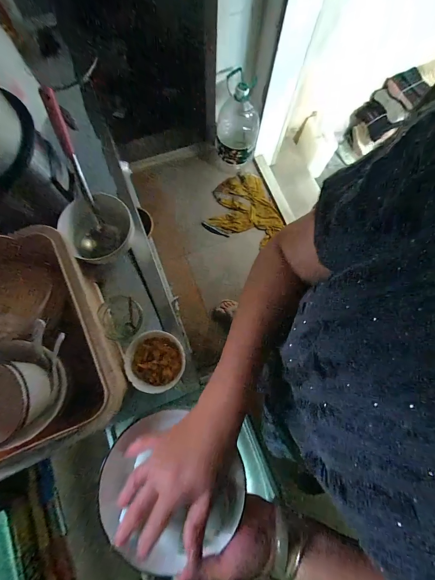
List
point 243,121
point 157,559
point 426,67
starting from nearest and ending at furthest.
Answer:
1. point 157,559
2. point 243,121
3. point 426,67

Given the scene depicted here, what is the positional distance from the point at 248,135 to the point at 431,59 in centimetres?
126.4

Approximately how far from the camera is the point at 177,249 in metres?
1.41

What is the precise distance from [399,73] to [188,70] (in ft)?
4.42

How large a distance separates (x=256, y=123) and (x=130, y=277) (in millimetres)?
1181

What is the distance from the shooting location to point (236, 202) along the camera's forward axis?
1.53m

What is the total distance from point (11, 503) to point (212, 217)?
1.34m

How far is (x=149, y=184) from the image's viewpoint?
57.02 inches

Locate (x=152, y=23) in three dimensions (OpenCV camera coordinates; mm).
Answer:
(-250, -1025, 1004)

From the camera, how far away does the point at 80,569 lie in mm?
581

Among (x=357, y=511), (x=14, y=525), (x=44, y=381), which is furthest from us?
(x=14, y=525)

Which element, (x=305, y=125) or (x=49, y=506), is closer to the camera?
(x=49, y=506)

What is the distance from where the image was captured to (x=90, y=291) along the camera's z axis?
1.903 ft

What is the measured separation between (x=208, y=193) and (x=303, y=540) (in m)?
1.49

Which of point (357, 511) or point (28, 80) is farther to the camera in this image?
point (28, 80)

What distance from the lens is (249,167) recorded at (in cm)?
150.8

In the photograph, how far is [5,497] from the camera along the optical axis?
1.756ft

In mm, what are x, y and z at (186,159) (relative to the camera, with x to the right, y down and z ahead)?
(-174, -733, 1463)

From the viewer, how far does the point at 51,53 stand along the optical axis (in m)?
0.71

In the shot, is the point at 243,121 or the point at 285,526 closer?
the point at 285,526

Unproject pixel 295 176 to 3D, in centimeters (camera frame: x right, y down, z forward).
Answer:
(52.3, -75.9, 174.5)

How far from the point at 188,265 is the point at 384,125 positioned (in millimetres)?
1538

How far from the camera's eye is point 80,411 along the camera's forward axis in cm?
47.3
